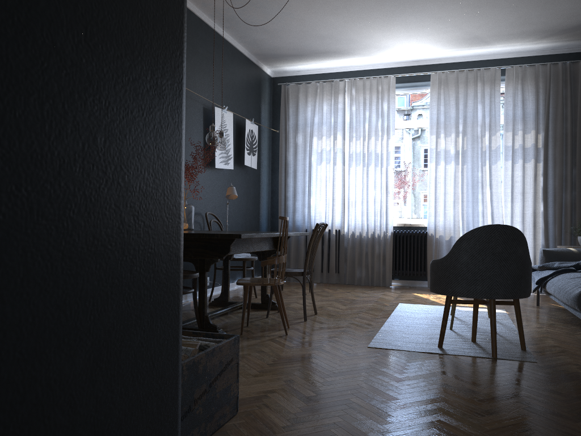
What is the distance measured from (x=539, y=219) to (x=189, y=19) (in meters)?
4.58

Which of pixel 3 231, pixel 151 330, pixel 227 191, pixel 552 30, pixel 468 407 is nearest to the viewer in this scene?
pixel 3 231

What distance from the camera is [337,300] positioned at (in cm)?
536

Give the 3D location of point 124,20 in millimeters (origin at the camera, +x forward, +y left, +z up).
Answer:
(1219, 402, 497)

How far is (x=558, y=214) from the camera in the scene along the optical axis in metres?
5.98

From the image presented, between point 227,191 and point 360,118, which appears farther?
point 360,118

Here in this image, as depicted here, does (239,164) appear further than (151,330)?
Yes

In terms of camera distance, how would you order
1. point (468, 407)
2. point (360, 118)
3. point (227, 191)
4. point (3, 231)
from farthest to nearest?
point (360, 118) > point (227, 191) > point (468, 407) > point (3, 231)

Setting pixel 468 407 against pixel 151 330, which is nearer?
pixel 151 330

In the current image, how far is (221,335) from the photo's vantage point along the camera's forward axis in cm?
210

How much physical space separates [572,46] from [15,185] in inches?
268

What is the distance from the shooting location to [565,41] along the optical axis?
5.93 meters

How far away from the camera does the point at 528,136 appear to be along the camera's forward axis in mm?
6087

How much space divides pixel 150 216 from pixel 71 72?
418 mm

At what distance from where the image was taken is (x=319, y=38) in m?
5.95

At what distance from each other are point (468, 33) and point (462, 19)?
0.42 meters

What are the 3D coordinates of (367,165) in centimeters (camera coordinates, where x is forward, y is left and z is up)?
(669, -102, 80)

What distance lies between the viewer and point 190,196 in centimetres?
513

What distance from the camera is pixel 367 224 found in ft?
21.9

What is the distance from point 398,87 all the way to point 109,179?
637cm

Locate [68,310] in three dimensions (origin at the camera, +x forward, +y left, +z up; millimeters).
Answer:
(1054, 465, -178)

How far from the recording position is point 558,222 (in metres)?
5.98

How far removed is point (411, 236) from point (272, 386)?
15.3 feet
